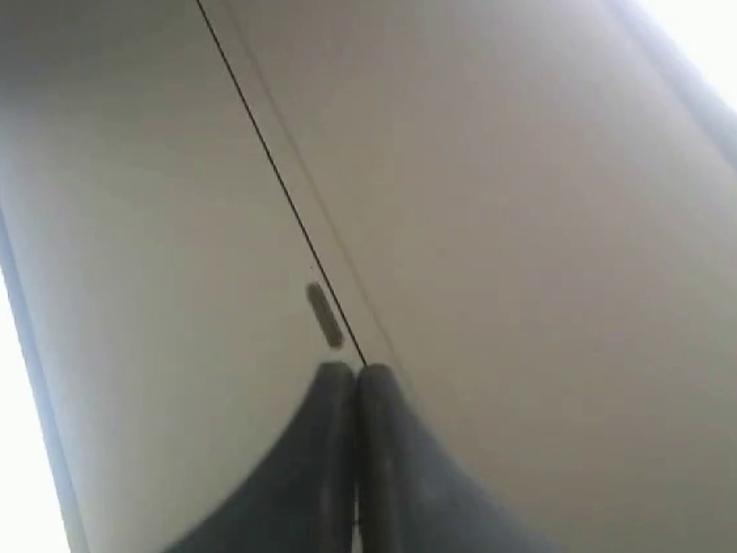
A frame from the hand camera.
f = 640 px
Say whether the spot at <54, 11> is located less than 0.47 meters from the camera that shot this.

nope

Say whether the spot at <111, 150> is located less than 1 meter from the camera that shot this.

yep

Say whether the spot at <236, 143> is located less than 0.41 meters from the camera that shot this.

nope

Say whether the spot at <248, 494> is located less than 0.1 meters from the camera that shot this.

yep

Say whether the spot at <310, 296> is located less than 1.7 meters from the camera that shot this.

yep

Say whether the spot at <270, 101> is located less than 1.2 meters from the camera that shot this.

yep

